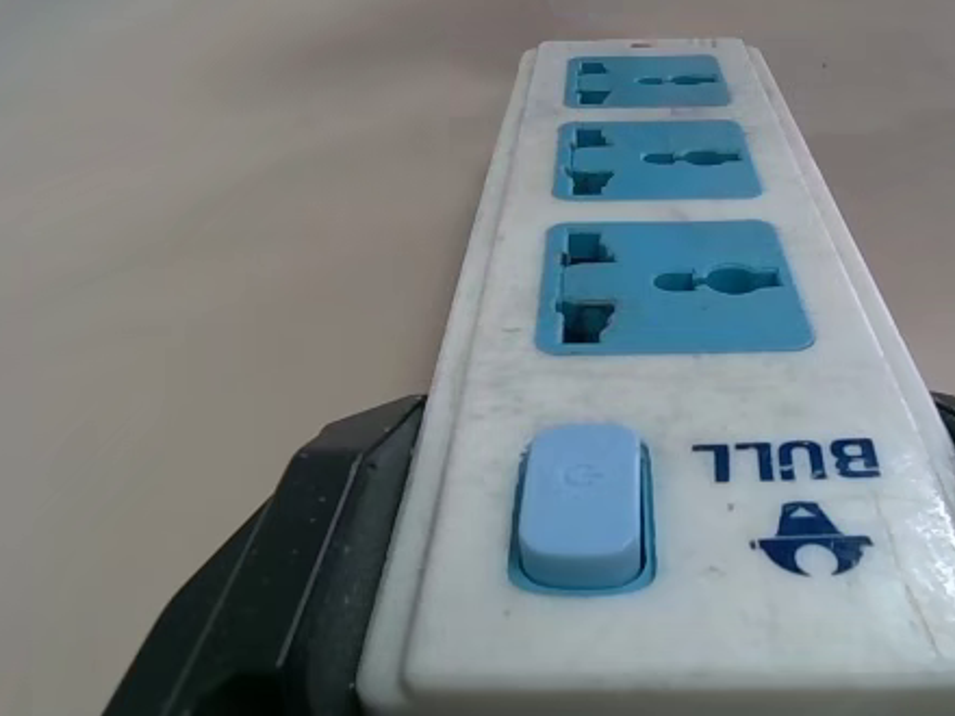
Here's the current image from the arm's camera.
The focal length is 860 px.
### Give your best guess for how wide the switch seen at (580, 532) is. (in m) Digits only.
0.010

### If you measured straight from the switch seen at (580, 532) to the power strip seen at (702, 608) with a ruler, what would you get (m)? Digits only.
0.012

### camera to the power strip seen at (702, 608) distance pls
(in m) Digits only.
0.069

